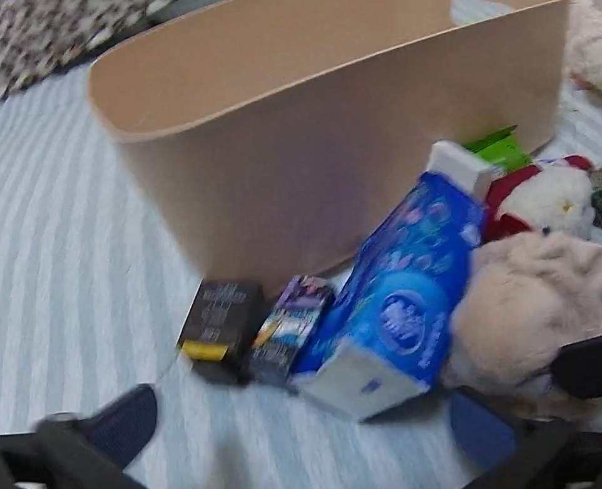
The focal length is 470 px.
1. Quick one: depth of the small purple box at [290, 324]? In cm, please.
20.9 cm.
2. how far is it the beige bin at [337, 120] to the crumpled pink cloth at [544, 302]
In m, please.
0.110 m.
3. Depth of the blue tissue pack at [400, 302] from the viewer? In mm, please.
155 mm.
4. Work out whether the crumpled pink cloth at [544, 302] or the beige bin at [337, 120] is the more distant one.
The beige bin.
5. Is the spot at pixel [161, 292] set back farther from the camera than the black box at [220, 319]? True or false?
True.
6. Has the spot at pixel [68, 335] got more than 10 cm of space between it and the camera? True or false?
True.
